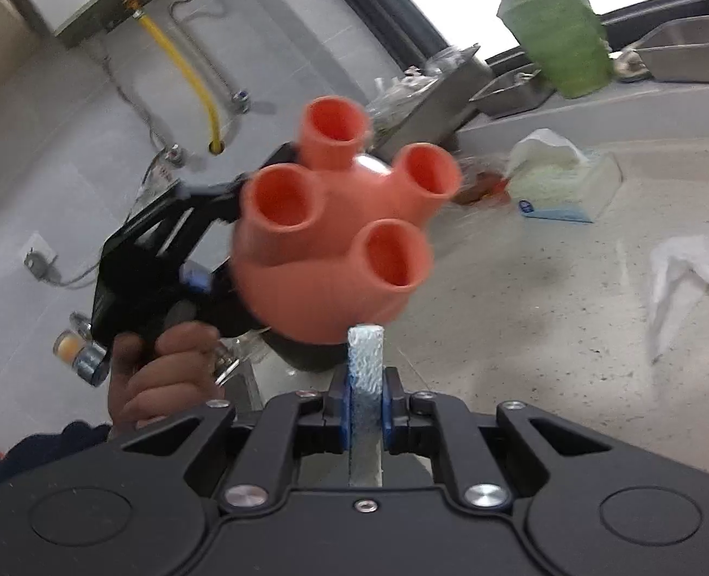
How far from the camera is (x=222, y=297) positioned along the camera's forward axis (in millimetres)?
277

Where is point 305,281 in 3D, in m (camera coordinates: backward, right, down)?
(-0.227, -0.027, -0.004)

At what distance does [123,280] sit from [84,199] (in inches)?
30.80

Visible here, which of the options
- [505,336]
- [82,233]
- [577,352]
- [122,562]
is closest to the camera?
[122,562]

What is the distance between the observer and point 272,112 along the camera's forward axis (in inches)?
36.09

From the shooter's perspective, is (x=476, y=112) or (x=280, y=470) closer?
(x=280, y=470)

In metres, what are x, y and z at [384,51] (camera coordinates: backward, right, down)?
(-0.834, 0.068, -0.552)

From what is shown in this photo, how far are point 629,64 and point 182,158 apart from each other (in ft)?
2.969

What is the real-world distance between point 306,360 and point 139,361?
1.023ft

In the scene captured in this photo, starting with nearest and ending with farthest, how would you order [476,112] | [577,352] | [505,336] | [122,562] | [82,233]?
[122,562] → [577,352] → [505,336] → [476,112] → [82,233]

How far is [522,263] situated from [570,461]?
0.435 meters

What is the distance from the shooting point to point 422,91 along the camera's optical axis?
645 mm

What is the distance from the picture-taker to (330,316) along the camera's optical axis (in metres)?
0.234

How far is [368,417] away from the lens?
0.361 ft

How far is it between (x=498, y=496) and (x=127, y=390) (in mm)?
250

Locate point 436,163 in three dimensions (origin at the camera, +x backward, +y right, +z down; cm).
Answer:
(-23.4, 5.0, -7.5)

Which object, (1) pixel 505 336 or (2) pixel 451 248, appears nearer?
(1) pixel 505 336

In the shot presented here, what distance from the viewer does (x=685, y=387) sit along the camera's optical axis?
211mm

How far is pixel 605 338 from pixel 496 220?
31.2 cm

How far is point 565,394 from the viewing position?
291mm

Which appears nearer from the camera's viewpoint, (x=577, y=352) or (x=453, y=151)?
(x=577, y=352)

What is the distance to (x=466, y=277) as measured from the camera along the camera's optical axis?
522mm

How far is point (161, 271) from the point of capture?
0.248 m
